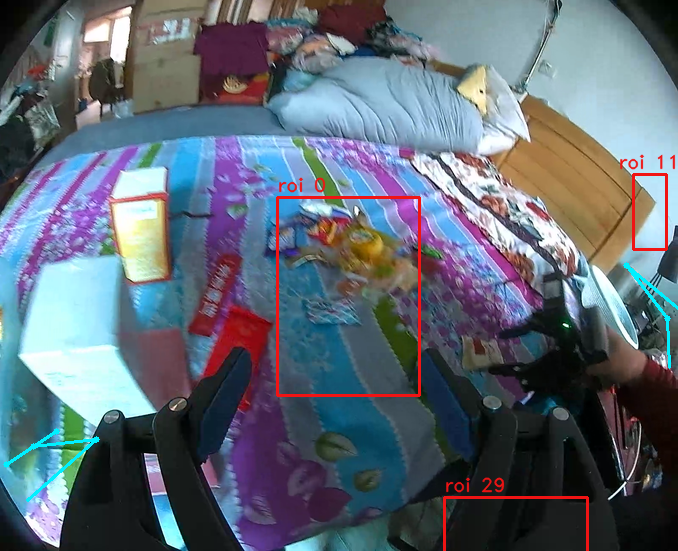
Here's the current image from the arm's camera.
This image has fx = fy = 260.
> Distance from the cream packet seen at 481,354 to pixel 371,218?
Approx. 14.1 inches
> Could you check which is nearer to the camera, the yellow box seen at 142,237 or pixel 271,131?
The yellow box seen at 142,237
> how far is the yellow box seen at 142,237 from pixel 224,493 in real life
Approx. 11.5 inches
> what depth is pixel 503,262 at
Approx. 23.2 inches
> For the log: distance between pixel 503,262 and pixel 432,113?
Approx. 25.6 inches
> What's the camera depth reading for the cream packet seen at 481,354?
Approx. 13.6 inches
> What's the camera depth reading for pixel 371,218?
Approx. 21.9 inches
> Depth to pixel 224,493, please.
Approx. 6.3 inches
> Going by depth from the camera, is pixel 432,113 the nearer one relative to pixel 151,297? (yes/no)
No
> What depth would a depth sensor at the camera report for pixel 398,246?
Approx. 20.0 inches
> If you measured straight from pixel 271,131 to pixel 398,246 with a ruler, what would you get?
Approx. 25.2 inches
